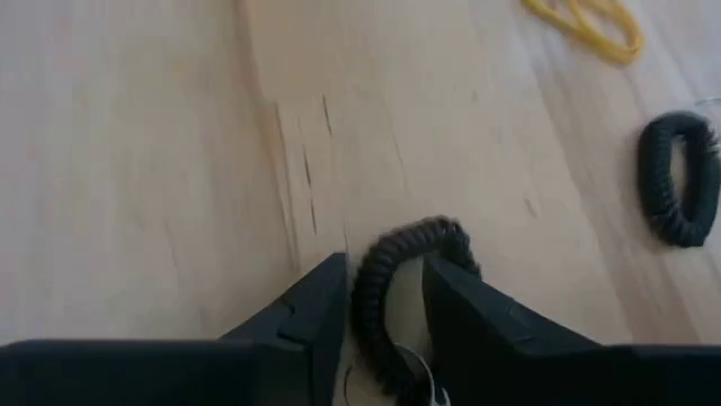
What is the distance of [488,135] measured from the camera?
0.14 metres

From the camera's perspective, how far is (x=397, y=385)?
10.2 cm

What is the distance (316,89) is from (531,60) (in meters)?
0.09

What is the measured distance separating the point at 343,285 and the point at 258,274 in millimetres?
30

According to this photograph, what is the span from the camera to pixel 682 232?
133mm

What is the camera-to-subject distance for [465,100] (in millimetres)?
139

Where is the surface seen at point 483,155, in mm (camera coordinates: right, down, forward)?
(46, -18, 134)

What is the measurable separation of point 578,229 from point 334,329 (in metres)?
0.10

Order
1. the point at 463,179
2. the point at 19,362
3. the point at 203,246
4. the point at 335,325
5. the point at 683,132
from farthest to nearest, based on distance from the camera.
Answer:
the point at 683,132
the point at 463,179
the point at 203,246
the point at 335,325
the point at 19,362

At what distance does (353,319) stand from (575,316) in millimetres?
77

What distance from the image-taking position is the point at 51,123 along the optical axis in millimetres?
104

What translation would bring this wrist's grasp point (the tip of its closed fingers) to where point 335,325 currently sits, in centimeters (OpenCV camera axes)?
(-1.6, 0.9, -2.7)

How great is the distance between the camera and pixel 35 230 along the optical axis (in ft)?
0.32

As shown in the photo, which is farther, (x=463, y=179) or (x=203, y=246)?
(x=463, y=179)

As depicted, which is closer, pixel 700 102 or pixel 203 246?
pixel 203 246

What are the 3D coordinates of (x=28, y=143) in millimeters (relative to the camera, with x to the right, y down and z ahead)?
(-93, -17, 102)

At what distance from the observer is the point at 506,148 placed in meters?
0.14

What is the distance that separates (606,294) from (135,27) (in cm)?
18.5

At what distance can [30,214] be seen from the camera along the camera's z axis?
0.318ft

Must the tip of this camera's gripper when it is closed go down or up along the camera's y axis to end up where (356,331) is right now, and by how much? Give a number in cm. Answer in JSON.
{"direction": "down", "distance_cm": 1.8}

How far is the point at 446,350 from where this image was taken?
87mm

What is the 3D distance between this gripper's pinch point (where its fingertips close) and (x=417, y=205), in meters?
0.02

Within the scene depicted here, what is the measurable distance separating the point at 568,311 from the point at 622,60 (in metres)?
0.12

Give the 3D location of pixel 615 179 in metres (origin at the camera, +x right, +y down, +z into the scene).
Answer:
(0.103, -0.010, 0.144)

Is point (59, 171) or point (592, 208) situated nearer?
point (59, 171)

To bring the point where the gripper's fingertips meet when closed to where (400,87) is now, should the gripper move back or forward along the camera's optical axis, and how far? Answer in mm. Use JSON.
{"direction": "forward", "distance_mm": 25}

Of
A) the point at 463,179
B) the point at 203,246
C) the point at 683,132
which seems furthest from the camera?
the point at 683,132
